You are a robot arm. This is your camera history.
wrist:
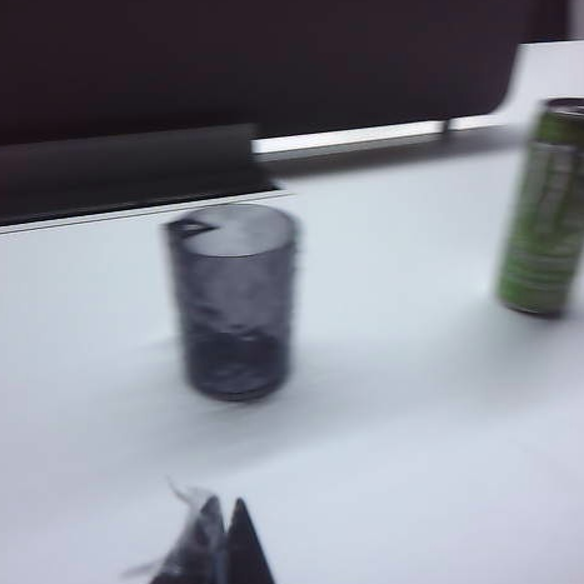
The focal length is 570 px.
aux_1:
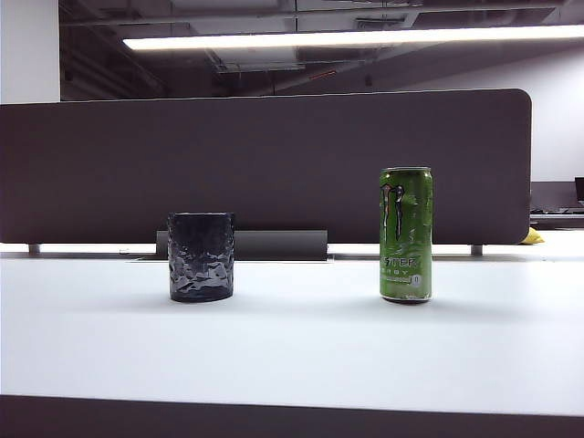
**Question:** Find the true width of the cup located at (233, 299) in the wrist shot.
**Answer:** 67 mm

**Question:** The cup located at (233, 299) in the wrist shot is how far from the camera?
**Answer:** 307 mm

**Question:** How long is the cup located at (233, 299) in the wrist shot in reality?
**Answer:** 123 mm

